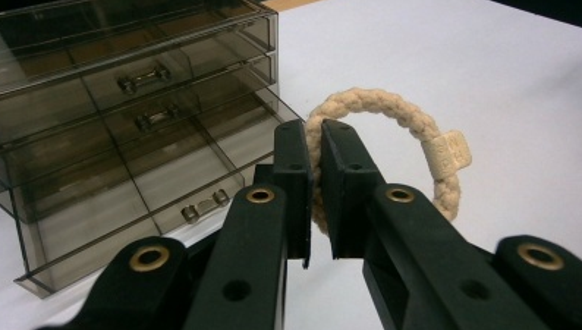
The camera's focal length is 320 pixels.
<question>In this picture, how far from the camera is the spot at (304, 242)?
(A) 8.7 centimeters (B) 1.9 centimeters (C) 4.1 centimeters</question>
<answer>A</answer>
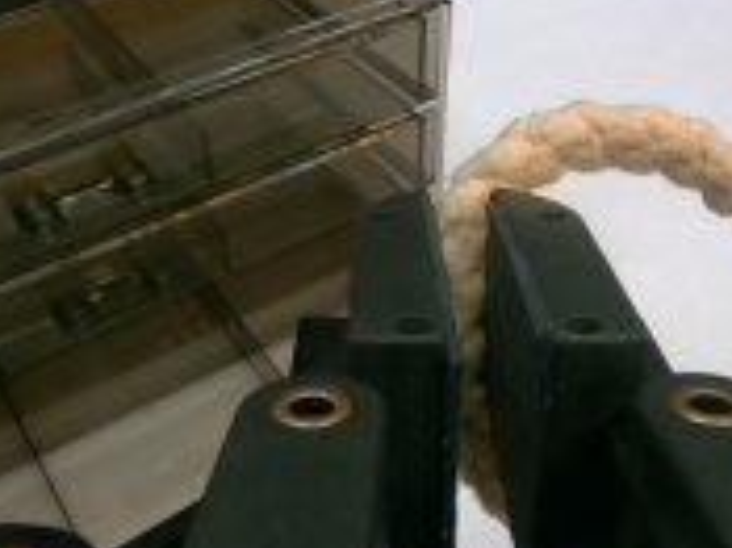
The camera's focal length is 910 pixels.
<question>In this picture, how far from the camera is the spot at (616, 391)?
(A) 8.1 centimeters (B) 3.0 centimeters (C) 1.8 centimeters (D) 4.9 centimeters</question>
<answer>A</answer>
